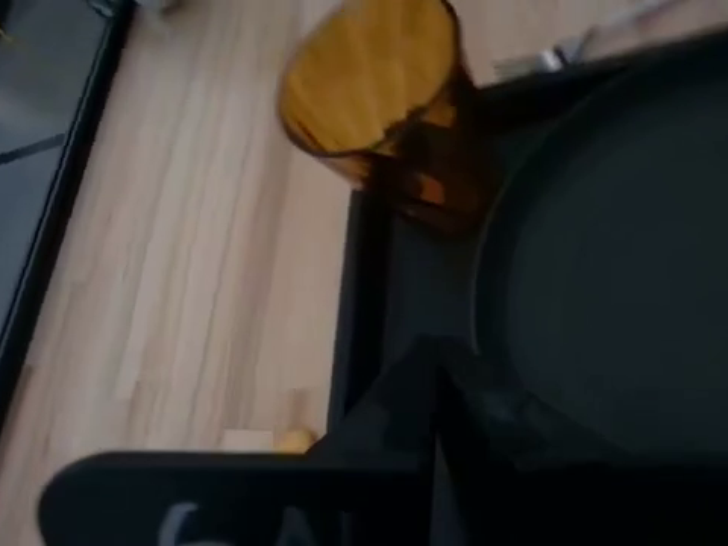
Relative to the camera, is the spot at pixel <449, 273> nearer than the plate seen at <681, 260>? No
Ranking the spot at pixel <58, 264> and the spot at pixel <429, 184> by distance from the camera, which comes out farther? spot at pixel <58, 264>
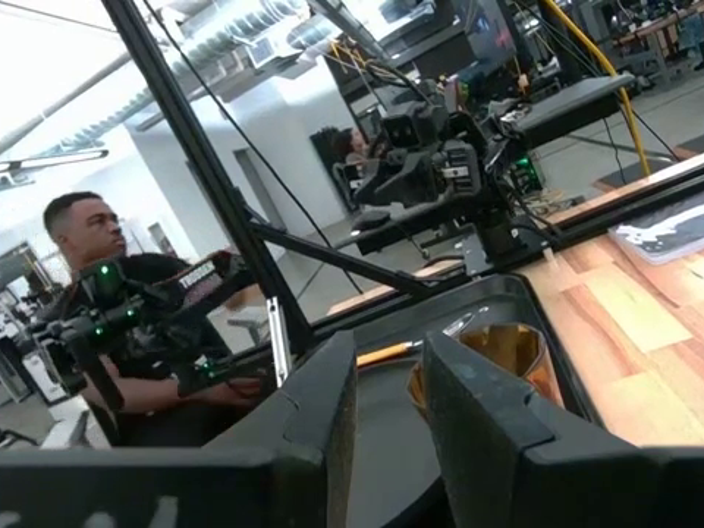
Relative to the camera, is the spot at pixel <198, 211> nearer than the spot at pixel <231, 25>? No
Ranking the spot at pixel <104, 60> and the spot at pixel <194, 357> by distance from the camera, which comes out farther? spot at pixel <104, 60>
